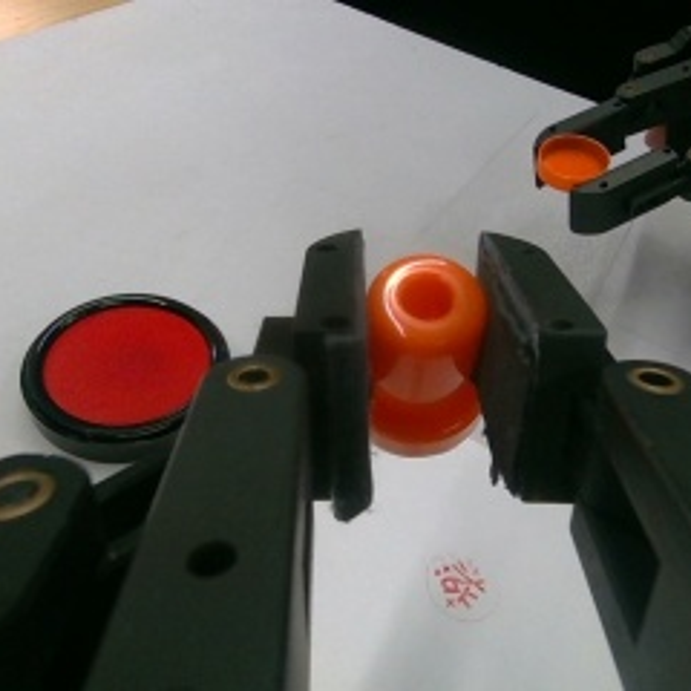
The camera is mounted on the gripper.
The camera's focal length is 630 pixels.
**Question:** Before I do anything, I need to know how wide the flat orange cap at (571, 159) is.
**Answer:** Maybe 0.027m.

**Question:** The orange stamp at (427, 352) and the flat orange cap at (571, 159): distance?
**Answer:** I'd say 0.175m.

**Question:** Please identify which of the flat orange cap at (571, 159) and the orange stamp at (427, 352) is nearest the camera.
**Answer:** That's the orange stamp.

